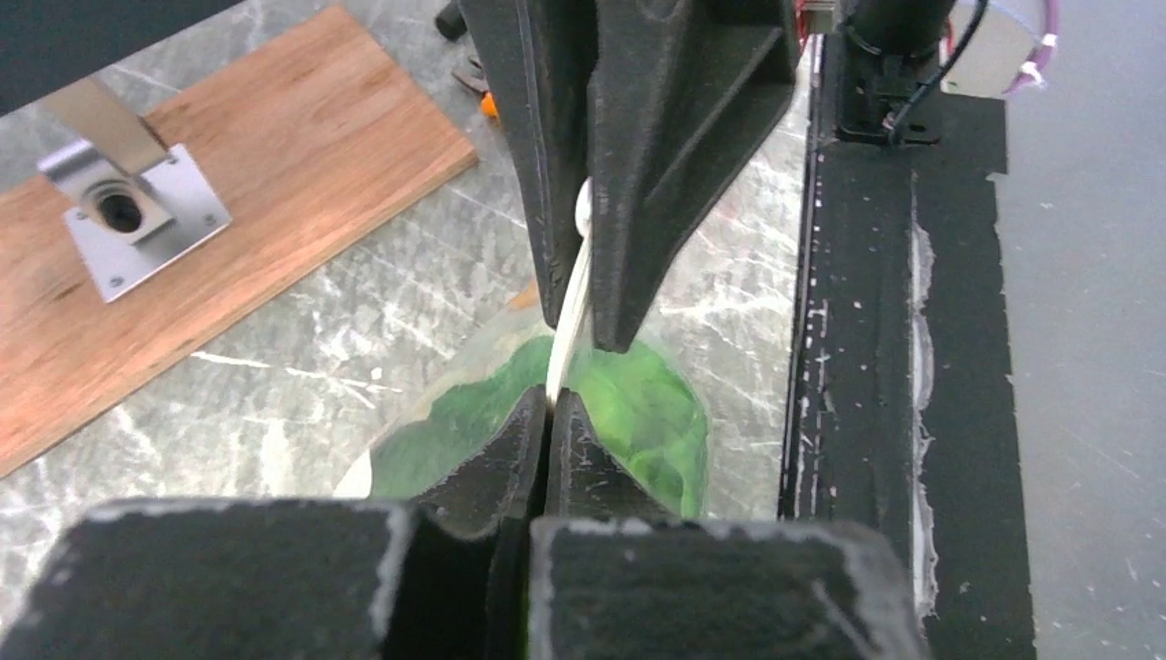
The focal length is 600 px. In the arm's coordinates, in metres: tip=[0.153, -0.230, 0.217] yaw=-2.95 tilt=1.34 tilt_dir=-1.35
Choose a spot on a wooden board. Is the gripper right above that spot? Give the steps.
Wooden board: pixel (322, 140)
Where the gripper would land: (609, 522)
Offset right in the image ≈ -0.214 m
Offset up in the image ≈ 0.276 m
Image right, in the arm's axes = (cos(yaw), sin(yaw)) = (cos(-2.95), sin(-2.95)) = (-0.982, -0.190)
Image up, in the arm's axes = (-sin(yaw), cos(yaw)) = (0.190, -0.982)
Move = offset right * image right + offset up * image up = -0.214 * (-0.982, -0.190) + 0.276 * (0.190, -0.982) = (0.263, -0.230) m
New position = tip + move = (0.153, -0.230) + (0.263, -0.230) = (0.416, -0.460) m
Length of the move = sqrt(0.263^2 + (-0.230)^2) = 0.349 m
Lined up (within 0.02 m)? 0.349 >= 0.02, so no
